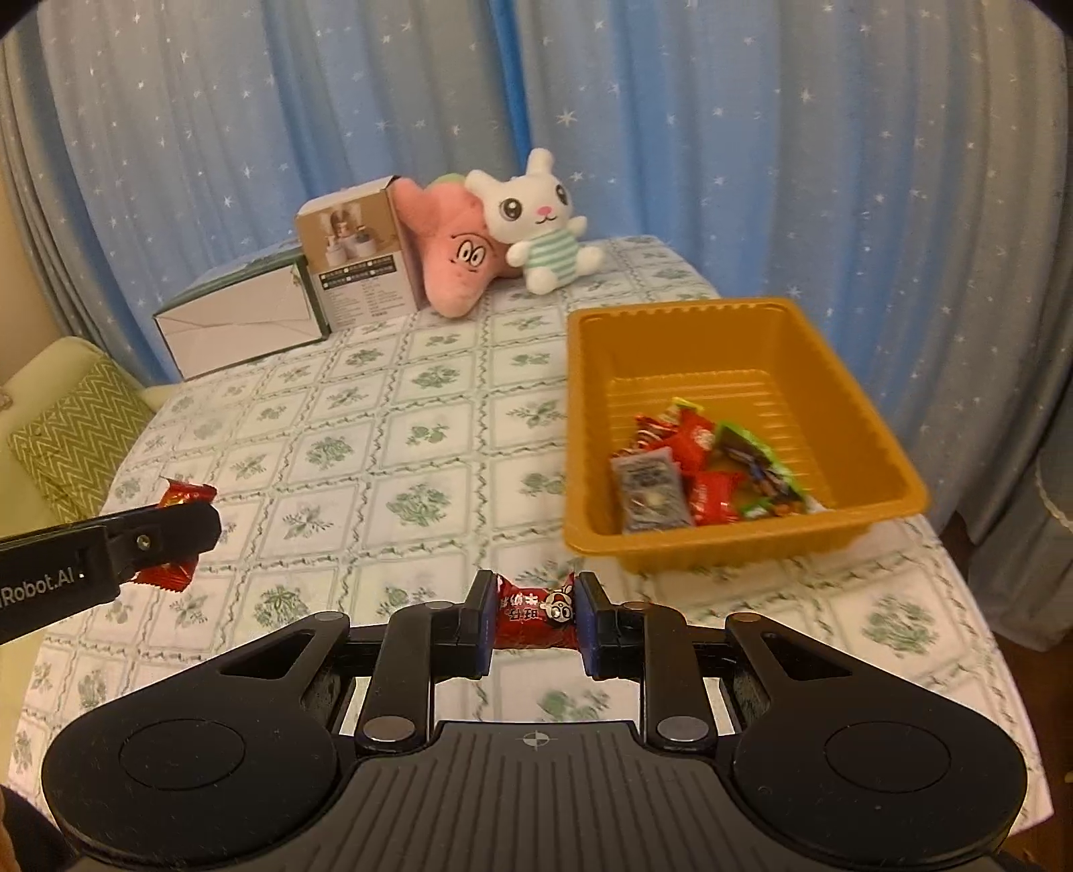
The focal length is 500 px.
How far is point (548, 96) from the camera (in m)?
0.62
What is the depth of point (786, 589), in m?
0.27
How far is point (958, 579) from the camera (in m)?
0.24
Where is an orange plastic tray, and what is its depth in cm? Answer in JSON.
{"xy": [758, 367], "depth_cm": 43.7}
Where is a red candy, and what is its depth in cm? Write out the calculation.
Location: (534, 616)
Edges: (534, 588), (535, 648)
Apparent span = sqrt((535 - 534)^2 + (648 - 588)^2) = 60 px
Actual span ≈ 1.6 cm
Distance from the camera = focal length * actual span / apparent span = 500 * 1.6 / 60 = 13.3 cm
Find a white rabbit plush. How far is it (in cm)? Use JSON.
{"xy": [527, 210], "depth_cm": 55.8}
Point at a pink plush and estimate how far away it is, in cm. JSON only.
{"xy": [463, 258], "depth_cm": 60.6}
